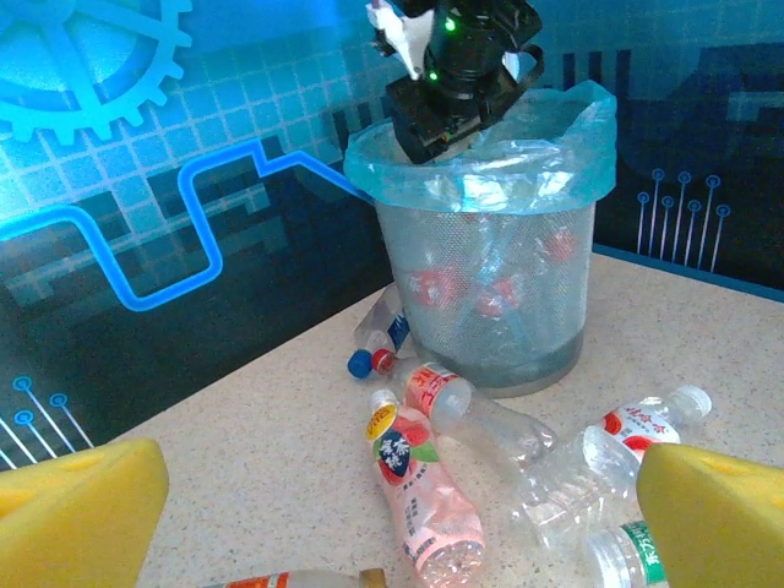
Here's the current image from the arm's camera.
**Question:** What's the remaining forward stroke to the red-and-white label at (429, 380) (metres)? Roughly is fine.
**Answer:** 0.34 m ahead.

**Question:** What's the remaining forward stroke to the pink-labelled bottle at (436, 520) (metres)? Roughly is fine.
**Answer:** 0.18 m ahead.

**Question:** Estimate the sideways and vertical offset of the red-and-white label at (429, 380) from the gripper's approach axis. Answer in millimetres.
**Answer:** The gripper should go 32 mm to the right and 239 mm down.

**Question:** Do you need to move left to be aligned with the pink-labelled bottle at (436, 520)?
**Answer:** no

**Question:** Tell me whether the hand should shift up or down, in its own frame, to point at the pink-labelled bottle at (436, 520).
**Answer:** Shift down.

